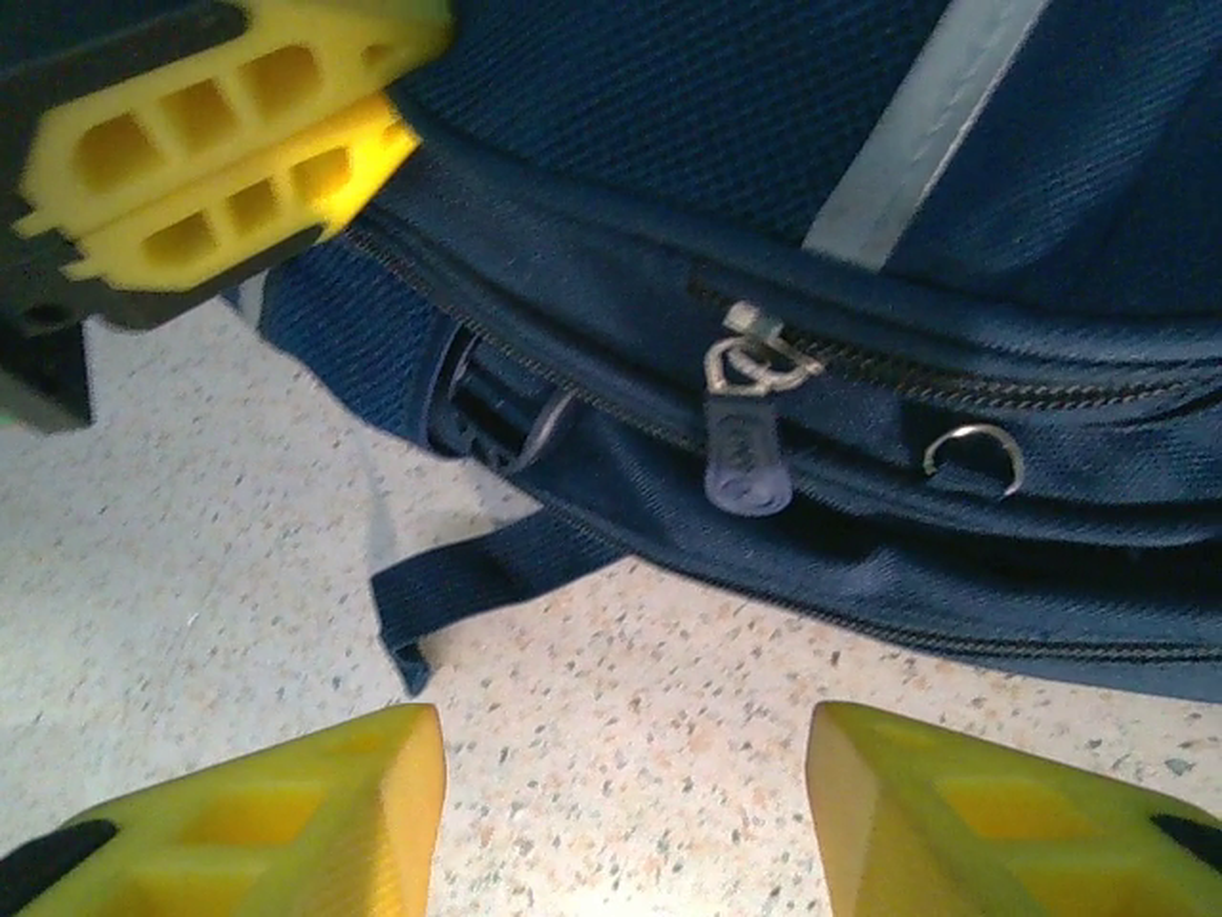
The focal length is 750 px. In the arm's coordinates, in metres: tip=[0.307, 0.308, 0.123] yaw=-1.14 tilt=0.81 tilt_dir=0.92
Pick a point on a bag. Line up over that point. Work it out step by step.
Bag: pixel (825, 300)
Going straight down, the gripper lands at: (816, 692)
Offset right in the image: about 0.029 m
Offset up in the image: about 0.052 m
Image right, in the arm's axes = (cos(yaw), sin(yaw)) = (cos(-1.14), sin(-1.14)) = (0.418, -0.909)
Image up, in the arm's axes = (-sin(yaw), cos(yaw)) = (0.909, 0.418)
Move = offset right * image right + offset up * image up = 0.029 * (0.418, -0.909) + 0.052 * (0.909, 0.418) = (0.059, -0.005) m
Target = tip + move = (0.307, 0.308) + (0.059, -0.005) = (0.366, 0.303) m
Distance to move = sqrt(0.059^2 + (-0.005)^2) = 0.059 m
Already lined up (within 0.02 m)? 0.059 >= 0.02, so no
